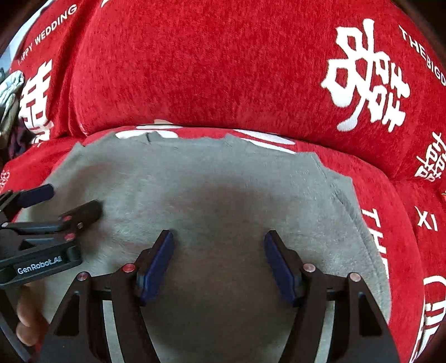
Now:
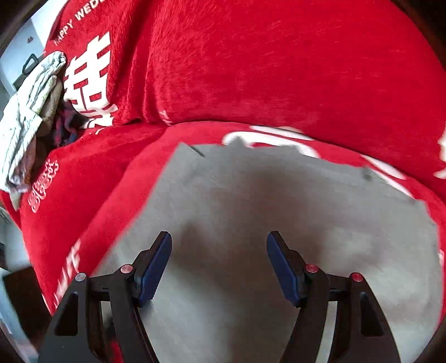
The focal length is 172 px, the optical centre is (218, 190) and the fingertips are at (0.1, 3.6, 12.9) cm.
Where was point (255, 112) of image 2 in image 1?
[131, 114]
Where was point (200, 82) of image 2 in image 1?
[95, 97]
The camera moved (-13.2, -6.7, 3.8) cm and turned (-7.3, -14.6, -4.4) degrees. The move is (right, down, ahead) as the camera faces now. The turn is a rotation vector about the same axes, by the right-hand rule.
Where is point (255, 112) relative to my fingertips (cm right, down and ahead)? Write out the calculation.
In image 1: (131, 114)
Lens distortion: too large to triangulate
Estimated depth ≈ 23.0 cm
Right of the camera ≈ 5.4 cm
Down from the camera ≈ -11.4 cm
Offset = (right, down, depth) - fingertips = (5.4, -11.4, 23.0) - (0.1, 3.6, 12.9) = (5.3, -15.0, 10.1) cm
Is that point where the fingertips would close? no
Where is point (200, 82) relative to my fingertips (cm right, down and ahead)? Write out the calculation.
In image 1: (95, 97)
Lens distortion: too large to triangulate
Estimated depth ≈ 21.5 cm
Right of the camera ≈ -2.7 cm
Down from the camera ≈ -15.9 cm
Offset = (right, down, depth) - fingertips = (-2.7, -15.9, 21.5) - (0.1, 3.6, 12.9) = (-2.8, -19.5, 8.6) cm
Is that point where the fingertips would close? no
